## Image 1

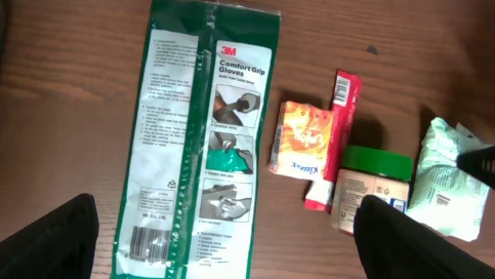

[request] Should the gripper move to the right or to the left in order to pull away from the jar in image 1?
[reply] left
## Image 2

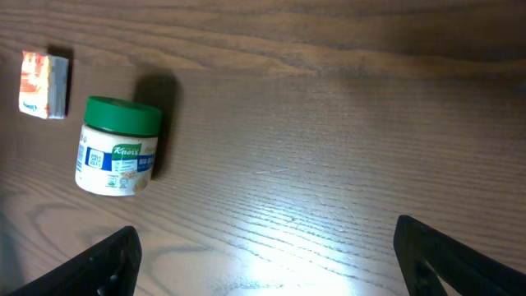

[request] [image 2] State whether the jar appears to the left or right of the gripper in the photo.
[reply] left
